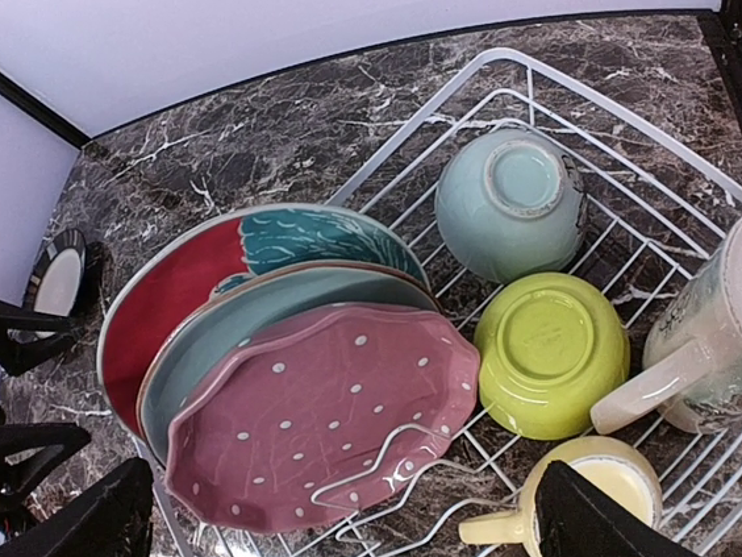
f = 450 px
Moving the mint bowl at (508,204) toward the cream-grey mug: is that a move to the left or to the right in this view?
right
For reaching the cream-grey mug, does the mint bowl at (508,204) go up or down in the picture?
down
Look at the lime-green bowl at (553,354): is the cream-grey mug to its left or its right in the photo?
right
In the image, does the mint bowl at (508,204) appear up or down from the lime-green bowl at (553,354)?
up
